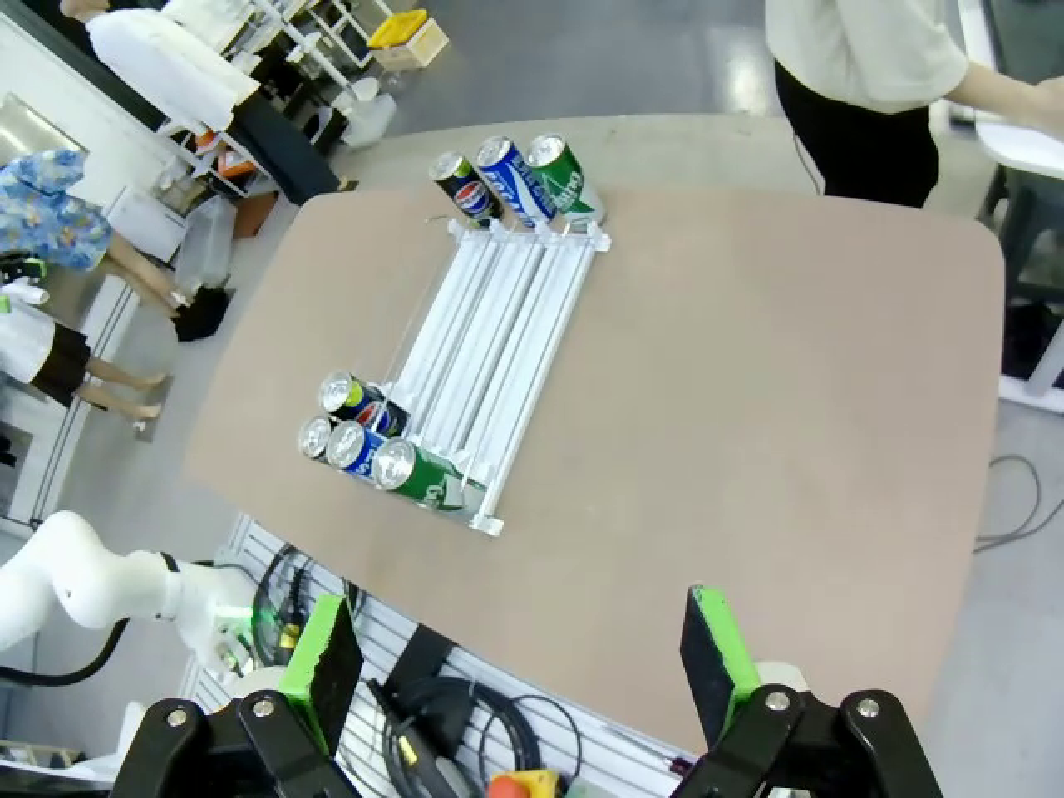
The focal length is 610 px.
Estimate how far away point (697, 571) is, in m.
0.535
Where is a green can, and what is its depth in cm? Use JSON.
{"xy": [408, 469], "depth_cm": 55.2}
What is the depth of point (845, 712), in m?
0.085
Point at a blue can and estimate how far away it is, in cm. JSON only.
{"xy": [353, 448], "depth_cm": 59.3}
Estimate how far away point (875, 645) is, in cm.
43.5
